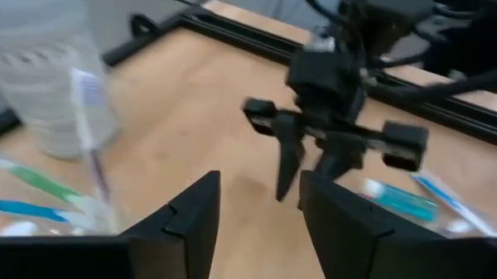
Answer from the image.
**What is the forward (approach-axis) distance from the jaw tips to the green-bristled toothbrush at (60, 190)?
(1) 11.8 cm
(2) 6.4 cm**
(1) 11.8 cm

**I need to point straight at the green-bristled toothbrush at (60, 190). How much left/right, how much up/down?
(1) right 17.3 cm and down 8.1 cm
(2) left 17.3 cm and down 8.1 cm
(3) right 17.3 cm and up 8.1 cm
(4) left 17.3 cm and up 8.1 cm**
(2) left 17.3 cm and down 8.1 cm

